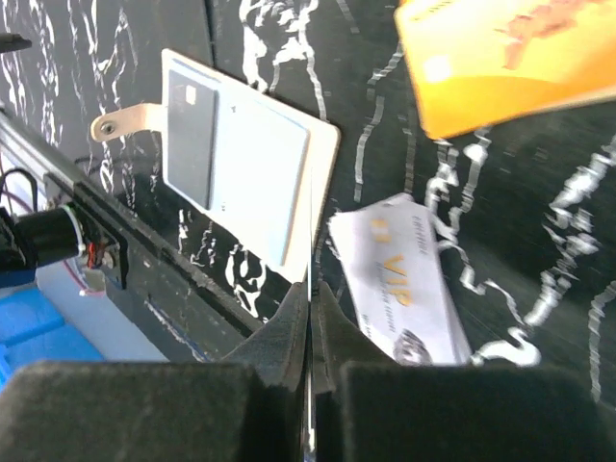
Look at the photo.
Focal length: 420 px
Q1. Is the card holder located at <322, 192> in front of the surface at <11, 122>, as seen from the camera?
A1. yes

Q2. Depth estimate for the surface at <402, 248>, please. Measure in centimeters. Round it. Answer in a sentence.
A2. It's about 20 cm away.

Q3. Which lies at the greater depth: the surface at <367, 270> or the surface at <245, 141>? Tell me briefly.
A3. The surface at <245, 141>.

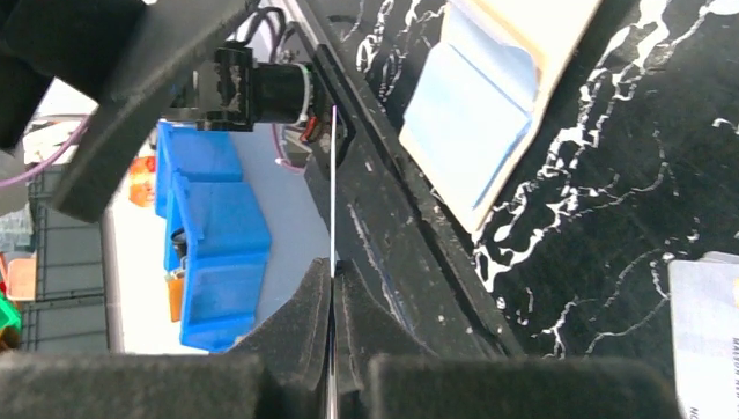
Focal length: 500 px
Q4. Is the blue card located at <462, 115> in front of the thin card located at <332, 196>, as seen from the camera?
A4. yes

Q5. Depth estimate for the surface at <492, 354>, please. Measure in centimeters. Round it. Answer in a sentence.
A5. It's about 32 cm away.

Q6. Which lies at the greater depth: the surface at <349, 108> or the surface at <45, 236>? Tell me briefly.
A6. The surface at <45, 236>.

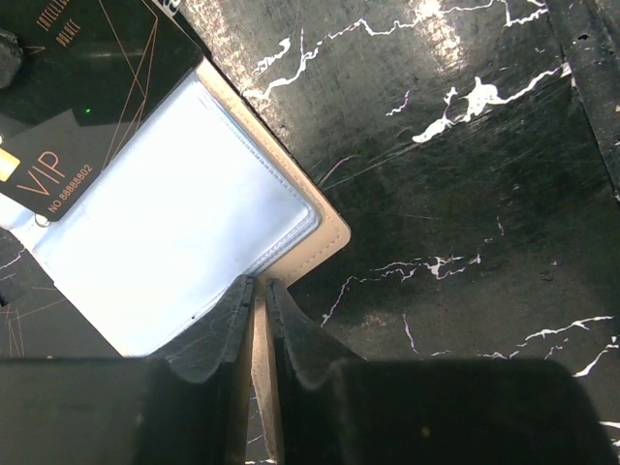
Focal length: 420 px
Q7. Depth estimate for the surface at <553, 289>, please. Measure in centimeters. Round it. Answer in a sentence.
A7. It's about 14 cm away.

